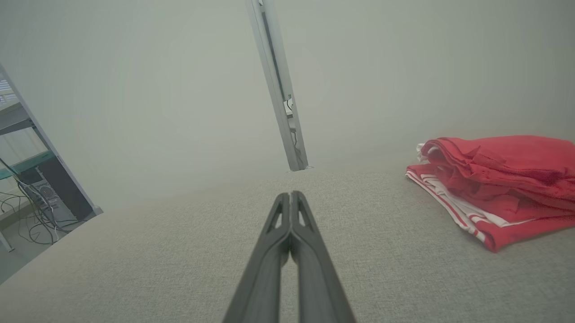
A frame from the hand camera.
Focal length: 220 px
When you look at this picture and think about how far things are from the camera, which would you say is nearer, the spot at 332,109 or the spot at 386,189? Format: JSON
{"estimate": "spot at 386,189"}
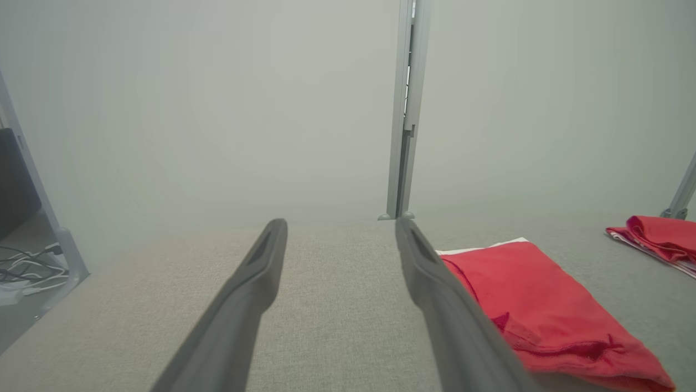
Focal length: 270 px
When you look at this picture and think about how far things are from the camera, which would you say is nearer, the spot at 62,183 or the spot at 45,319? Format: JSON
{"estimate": "spot at 45,319"}
